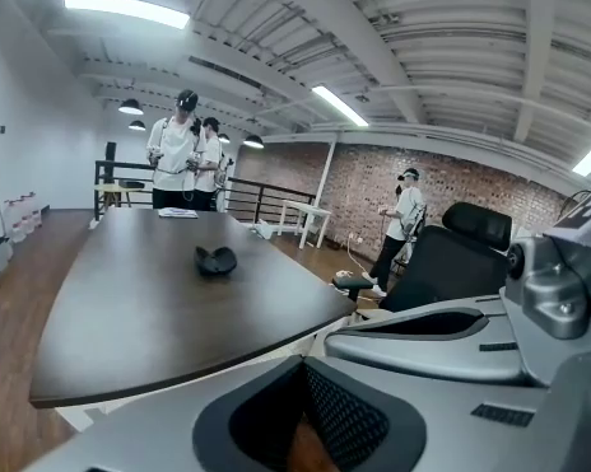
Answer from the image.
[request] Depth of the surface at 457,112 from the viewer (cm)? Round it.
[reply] 223 centimetres
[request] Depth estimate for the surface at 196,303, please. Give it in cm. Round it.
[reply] 42 centimetres
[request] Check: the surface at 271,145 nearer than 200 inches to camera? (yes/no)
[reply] no
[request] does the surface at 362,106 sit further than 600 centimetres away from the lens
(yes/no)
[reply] no
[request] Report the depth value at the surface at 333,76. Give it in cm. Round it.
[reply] 267 centimetres
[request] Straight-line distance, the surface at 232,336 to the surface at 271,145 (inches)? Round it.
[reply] 267 inches
